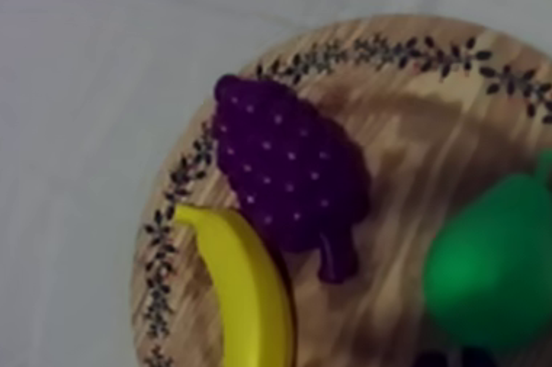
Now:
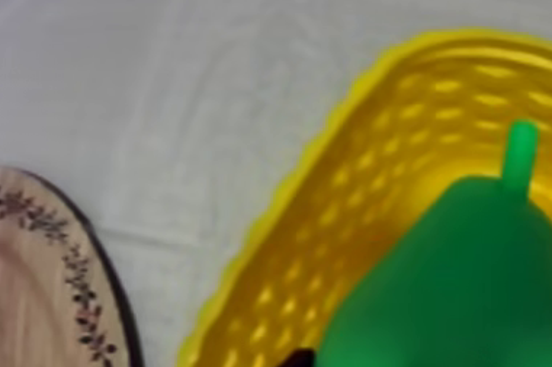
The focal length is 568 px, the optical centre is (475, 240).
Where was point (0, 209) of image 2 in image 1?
[491, 81]
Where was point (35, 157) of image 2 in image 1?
[539, 35]
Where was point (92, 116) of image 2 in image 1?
out of view
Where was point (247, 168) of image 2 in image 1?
out of view
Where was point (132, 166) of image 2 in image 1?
out of view
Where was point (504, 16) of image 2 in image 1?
out of view
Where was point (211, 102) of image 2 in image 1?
out of view
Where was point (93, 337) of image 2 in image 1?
out of view
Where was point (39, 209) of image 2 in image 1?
out of view
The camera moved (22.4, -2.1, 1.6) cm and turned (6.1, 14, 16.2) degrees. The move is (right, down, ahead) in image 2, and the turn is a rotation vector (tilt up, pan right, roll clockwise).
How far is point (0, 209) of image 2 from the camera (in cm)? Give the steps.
Match in image 1: (491, 81)
Lens distortion: too large to triangulate
Depth by eye ≈ 26.6 cm
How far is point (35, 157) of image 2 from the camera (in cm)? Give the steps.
Match in image 1: (539, 35)
Lens distortion: too large to triangulate
Depth by eye ≈ 28.6 cm
